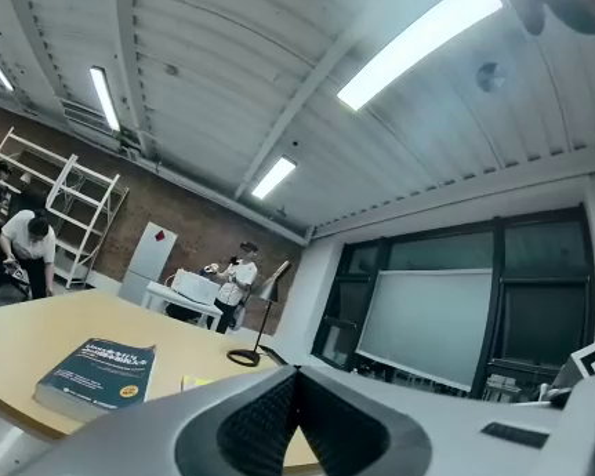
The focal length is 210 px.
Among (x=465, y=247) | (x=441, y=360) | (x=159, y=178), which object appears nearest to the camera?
(x=441, y=360)

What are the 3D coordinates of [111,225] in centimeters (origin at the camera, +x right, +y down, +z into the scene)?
(-340.3, -32.4, 309.0)

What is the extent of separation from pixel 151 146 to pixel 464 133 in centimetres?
452.1

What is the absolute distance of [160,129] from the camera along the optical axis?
2.836m

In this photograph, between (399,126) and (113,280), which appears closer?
(399,126)

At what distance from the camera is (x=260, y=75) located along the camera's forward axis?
172.0cm

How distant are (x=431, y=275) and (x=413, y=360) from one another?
1.036 meters

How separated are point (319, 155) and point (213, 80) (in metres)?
1.454

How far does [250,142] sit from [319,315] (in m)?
2.931

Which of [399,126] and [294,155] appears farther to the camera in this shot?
[294,155]

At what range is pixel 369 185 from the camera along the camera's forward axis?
268.7 cm

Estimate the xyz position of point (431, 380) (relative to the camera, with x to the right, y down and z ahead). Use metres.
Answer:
(1.420, 1.443, 1.663)

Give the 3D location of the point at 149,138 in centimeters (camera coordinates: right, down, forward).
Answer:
(-252.1, -179.1, 305.3)

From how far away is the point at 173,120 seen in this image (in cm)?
261.3

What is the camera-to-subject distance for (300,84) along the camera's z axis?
5.614ft

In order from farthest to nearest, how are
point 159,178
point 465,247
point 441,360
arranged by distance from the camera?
point 159,178, point 465,247, point 441,360

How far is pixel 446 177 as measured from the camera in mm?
2018

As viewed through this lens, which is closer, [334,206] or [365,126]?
[365,126]

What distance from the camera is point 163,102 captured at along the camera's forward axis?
229.2 centimetres

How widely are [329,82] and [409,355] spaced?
2.882 m

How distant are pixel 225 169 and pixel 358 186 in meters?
2.219

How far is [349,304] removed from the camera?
10.753 ft

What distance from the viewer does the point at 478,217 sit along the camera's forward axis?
1.975 metres
